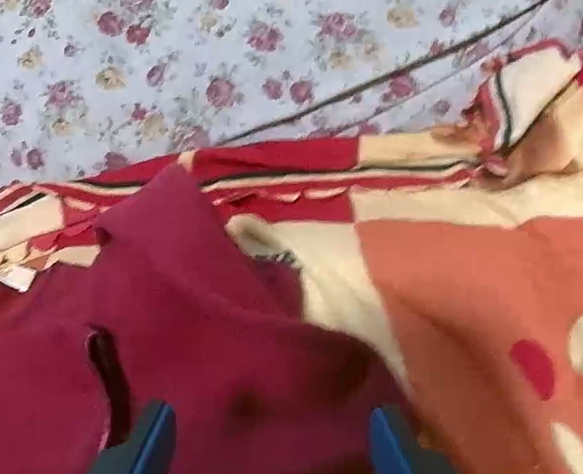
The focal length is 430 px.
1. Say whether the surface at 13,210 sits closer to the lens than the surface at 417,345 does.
no
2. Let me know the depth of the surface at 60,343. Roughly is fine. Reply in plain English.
I'd say 180 millimeters.
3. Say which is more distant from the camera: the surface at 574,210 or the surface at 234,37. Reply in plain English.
The surface at 234,37 is more distant.
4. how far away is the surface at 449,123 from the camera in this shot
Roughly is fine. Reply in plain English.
Close to 342 millimeters.
